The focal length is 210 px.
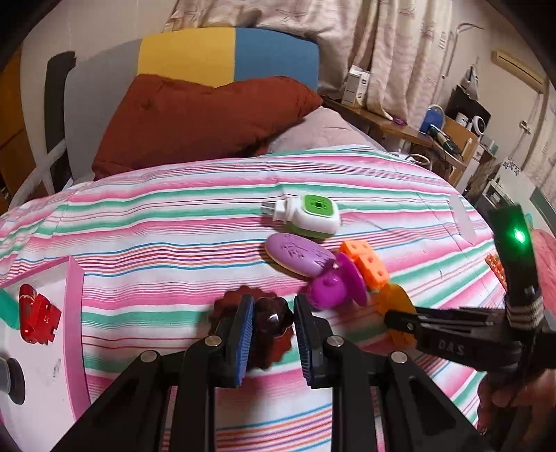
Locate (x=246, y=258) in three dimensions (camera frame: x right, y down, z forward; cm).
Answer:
(-2.8, 1.6, 22.2)

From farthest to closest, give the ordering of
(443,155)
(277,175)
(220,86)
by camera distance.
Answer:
1. (443,155)
2. (220,86)
3. (277,175)

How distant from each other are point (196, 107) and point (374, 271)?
1.421 feet

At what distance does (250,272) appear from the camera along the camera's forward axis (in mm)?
211

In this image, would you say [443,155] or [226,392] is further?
[443,155]

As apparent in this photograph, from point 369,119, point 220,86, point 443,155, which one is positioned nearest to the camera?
point 220,86

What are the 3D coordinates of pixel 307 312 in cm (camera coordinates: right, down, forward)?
(1.7, 3.5, 10.3)

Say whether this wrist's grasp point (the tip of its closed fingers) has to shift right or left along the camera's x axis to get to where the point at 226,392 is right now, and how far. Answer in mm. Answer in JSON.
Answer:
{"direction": "left", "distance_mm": 35}

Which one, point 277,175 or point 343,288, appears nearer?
point 343,288

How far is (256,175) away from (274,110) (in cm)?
21.9

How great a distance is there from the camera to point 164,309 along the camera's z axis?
166 millimetres

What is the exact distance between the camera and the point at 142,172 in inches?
12.43

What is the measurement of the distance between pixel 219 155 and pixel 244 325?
0.40 m

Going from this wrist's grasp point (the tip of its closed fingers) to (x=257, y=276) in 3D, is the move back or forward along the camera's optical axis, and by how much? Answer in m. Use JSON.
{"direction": "forward", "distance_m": 0.079}

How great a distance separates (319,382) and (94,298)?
0.725 ft

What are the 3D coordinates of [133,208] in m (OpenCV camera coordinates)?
(-0.194, -0.048, 0.248)

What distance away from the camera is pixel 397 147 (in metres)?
0.89

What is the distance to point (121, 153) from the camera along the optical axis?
0.34 metres

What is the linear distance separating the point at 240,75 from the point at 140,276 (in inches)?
32.18

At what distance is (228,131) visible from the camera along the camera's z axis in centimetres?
39.4

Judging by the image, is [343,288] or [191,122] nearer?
[343,288]

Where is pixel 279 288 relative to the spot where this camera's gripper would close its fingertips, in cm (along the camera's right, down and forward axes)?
(0.6, 0.9, 7.2)

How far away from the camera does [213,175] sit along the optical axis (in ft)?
1.04

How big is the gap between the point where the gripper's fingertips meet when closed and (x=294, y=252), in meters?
0.08

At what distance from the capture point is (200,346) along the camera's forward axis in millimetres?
73

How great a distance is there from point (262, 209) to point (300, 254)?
0.08 metres

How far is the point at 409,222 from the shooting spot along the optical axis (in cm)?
32.3
